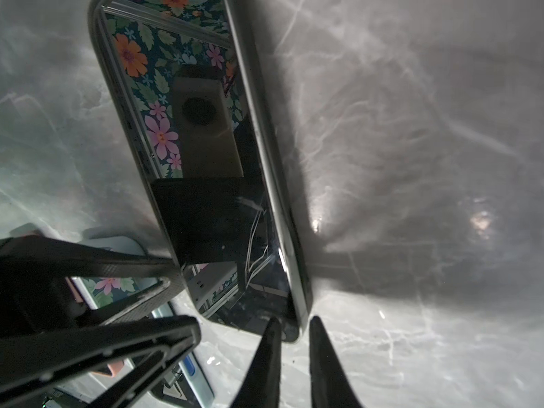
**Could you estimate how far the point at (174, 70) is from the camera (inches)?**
4 inches

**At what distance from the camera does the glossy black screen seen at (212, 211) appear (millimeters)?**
112 millimeters

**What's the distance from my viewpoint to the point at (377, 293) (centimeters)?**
10 centimeters

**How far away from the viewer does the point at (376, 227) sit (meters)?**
0.09 meters

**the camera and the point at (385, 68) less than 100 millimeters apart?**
yes

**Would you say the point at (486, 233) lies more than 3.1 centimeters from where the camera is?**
yes

